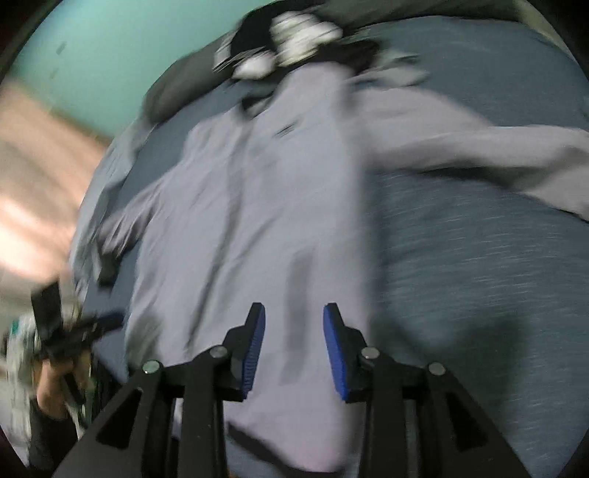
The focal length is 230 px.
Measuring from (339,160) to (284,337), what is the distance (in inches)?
7.75

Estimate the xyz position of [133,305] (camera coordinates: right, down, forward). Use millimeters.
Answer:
(-321, 106, 364)

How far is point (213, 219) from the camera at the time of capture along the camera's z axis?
35.0cm

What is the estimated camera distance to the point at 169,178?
18.14 inches

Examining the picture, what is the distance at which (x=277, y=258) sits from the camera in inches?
9.96

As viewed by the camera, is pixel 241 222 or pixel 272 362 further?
pixel 241 222

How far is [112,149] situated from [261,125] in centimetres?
142.0

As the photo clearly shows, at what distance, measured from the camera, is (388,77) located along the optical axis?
0.28 m

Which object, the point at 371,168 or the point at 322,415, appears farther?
the point at 371,168

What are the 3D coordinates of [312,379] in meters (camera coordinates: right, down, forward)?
(0.017, 0.112, 0.177)

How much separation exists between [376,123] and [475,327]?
0.25 m

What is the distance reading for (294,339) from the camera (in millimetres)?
202

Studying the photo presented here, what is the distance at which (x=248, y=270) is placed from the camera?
0.895 ft

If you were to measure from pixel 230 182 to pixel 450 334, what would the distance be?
1.242 feet

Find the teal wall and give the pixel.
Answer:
(92, 55)

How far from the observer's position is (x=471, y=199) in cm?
18.6

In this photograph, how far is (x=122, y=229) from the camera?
1.614 feet

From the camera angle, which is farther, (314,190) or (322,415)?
(314,190)
